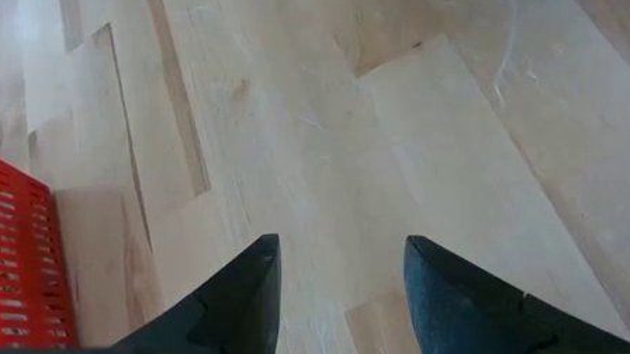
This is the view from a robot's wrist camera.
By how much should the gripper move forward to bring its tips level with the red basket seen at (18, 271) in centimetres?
Approximately 9.8 cm.
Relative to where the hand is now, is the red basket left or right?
Left, as far as I can tell.
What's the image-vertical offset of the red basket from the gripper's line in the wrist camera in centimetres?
Target offset 6.6 cm down.
